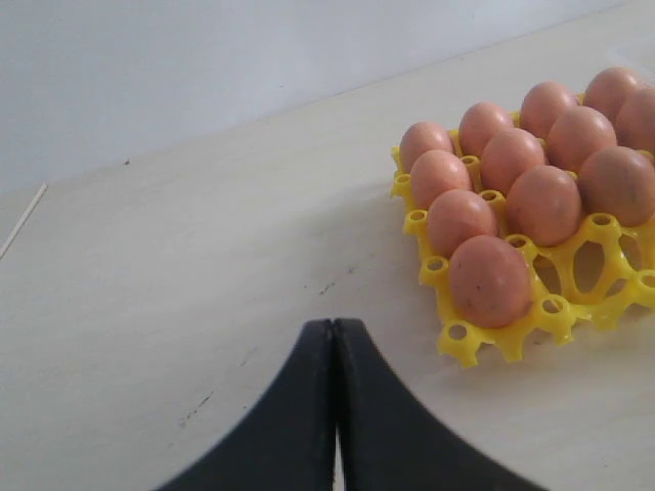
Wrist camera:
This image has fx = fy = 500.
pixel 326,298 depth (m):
0.362
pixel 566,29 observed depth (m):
0.650
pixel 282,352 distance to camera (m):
0.334
